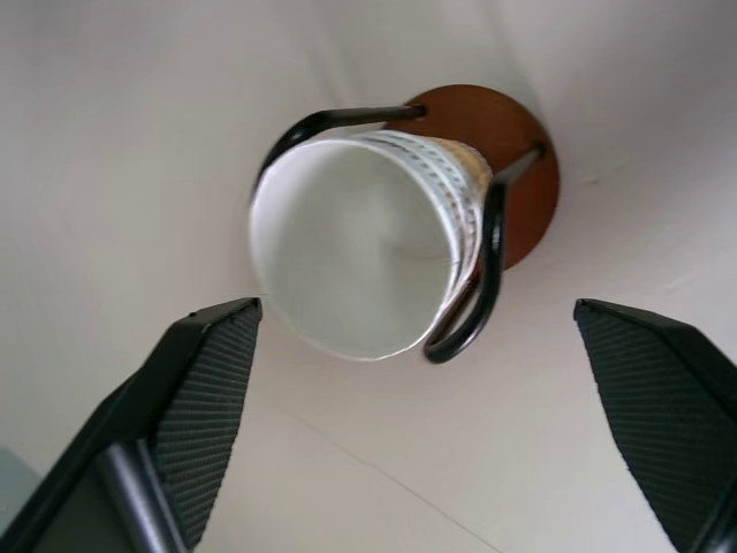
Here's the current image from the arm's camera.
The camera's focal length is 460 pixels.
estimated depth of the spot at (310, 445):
15.3 inches
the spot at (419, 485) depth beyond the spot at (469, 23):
5.2 inches
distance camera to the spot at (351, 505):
15.6 inches
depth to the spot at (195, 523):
2.7 inches
